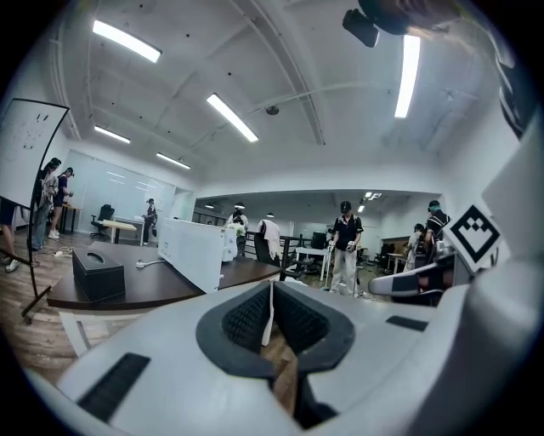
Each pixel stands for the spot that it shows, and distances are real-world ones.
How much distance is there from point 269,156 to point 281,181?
1.01 meters

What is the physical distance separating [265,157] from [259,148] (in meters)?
0.43

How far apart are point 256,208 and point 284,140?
2.95 metres

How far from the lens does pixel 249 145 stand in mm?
3737

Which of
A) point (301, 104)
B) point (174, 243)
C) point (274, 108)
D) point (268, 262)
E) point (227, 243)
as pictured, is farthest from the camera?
point (301, 104)

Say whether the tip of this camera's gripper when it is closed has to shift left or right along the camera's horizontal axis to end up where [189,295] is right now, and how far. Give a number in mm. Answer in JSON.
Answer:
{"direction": "left", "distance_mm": 300}

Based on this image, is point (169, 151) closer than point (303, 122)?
No

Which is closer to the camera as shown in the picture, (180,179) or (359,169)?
(359,169)

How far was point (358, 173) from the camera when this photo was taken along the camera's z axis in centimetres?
243.8

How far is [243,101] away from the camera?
7.119 ft

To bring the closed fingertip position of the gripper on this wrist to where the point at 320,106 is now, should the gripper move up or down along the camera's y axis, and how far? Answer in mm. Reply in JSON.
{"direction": "up", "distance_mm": 2251}

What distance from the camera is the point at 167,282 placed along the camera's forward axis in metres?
0.41

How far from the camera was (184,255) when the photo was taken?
508 mm

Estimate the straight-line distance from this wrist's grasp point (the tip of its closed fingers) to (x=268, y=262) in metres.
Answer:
1.32

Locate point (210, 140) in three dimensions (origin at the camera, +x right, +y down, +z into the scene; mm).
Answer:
(-2018, -2566, 3658)

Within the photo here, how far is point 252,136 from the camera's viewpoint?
2.30 m

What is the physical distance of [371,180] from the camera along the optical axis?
2279 mm

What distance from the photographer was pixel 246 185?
4046mm

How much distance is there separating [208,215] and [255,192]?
2.82m

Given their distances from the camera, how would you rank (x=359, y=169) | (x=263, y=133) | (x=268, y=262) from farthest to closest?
(x=263, y=133) > (x=359, y=169) > (x=268, y=262)

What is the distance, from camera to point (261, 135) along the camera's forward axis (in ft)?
10.68

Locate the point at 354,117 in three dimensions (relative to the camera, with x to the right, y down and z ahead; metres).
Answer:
(1.743, -2.089, 1.987)

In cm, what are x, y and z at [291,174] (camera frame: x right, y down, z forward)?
(53.0, -117.0, 328.7)

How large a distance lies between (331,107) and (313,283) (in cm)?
377.4

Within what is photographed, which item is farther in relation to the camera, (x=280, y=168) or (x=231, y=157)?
(x=231, y=157)

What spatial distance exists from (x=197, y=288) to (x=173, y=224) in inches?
15.22

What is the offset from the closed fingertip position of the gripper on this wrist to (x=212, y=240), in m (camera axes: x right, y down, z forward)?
(-0.216, 0.027, 0.322)
